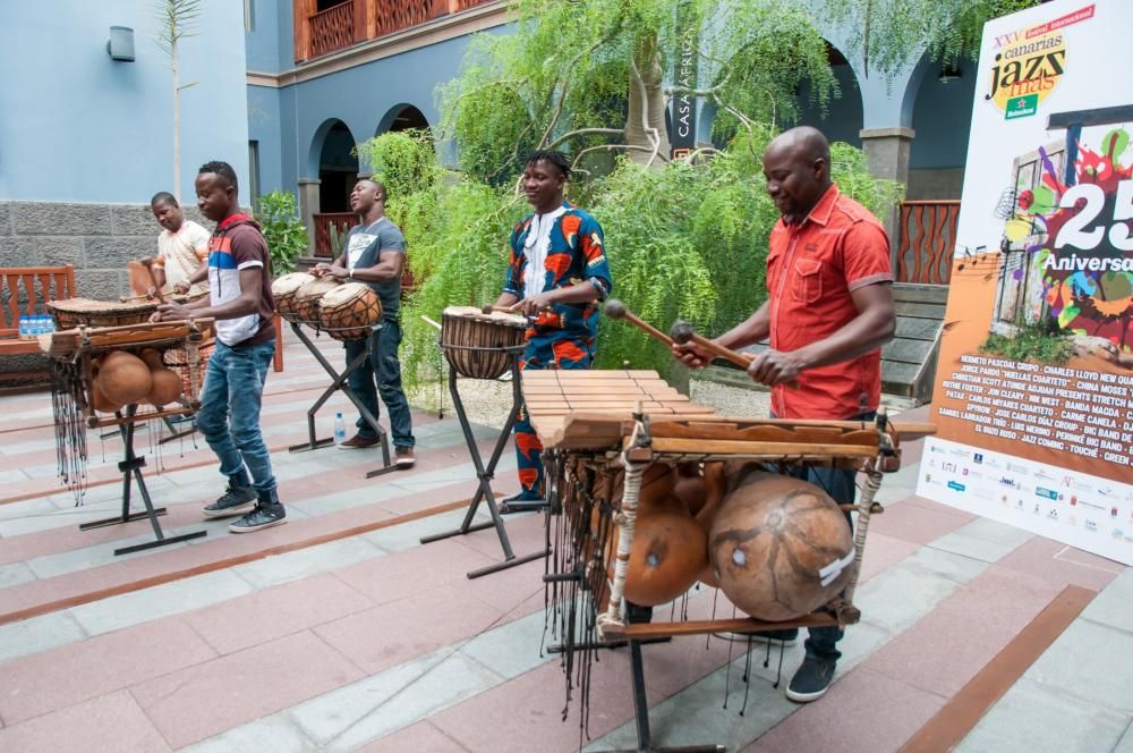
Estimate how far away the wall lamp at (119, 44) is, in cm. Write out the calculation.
Edges: (121, 26), (121, 62)
Real span ≈ 38.4 cm
Span in the image = 62 - 26 = 36 px
Focal length ≈ 860 px
Distance = focal length * real span / span in the image = 860 * 38.4 / 36 = 917.3 cm
